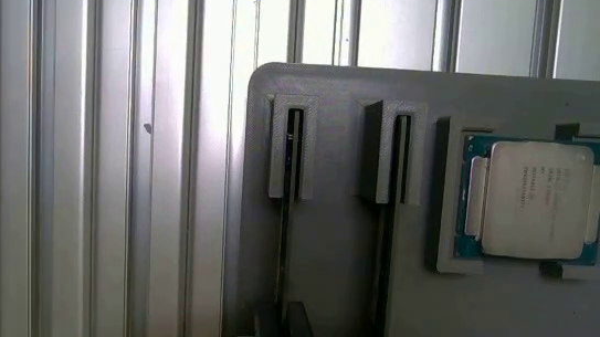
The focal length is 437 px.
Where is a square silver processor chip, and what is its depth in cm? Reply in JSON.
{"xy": [528, 198], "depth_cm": 15.5}
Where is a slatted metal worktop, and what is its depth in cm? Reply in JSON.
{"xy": [60, 198], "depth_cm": 17.8}
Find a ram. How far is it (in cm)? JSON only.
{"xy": [284, 243], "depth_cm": 16.7}
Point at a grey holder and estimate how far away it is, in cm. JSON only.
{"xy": [335, 252], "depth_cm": 17.1}
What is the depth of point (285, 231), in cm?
16.6
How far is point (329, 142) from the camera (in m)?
0.167
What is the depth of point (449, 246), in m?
0.160
